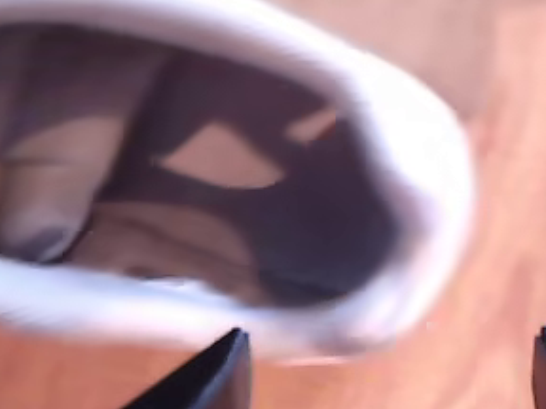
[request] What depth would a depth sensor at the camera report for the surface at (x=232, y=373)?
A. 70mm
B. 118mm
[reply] B
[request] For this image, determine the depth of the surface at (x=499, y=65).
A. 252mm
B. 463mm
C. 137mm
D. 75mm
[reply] A
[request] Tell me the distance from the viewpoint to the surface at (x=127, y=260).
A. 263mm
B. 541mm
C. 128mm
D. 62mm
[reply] A
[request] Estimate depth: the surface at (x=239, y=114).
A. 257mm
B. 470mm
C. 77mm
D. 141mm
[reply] A
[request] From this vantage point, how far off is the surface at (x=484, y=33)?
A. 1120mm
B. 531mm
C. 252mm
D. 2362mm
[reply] C
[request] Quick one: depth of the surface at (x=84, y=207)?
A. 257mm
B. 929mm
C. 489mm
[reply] A
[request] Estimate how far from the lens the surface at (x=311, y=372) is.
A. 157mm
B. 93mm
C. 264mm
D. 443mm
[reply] C
